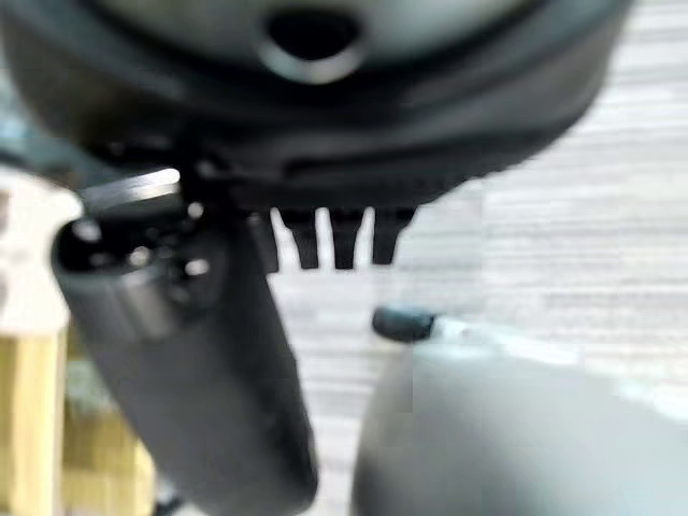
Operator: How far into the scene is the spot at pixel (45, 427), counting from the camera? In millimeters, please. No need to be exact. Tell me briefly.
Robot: It's about 431 mm away.
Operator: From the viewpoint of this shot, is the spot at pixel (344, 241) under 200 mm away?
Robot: Yes
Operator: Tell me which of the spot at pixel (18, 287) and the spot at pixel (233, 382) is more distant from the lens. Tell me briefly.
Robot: That's the spot at pixel (18, 287).
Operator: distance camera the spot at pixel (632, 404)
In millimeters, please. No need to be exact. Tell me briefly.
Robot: Roughly 108 mm from the viewpoint.
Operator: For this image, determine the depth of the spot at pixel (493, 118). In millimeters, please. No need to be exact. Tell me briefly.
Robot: It's roughly 49 mm from the lens.
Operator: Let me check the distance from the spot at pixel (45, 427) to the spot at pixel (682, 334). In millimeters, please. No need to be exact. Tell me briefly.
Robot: Around 908 mm.
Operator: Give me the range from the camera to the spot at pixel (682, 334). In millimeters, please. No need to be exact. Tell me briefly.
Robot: I'd estimate 472 mm.
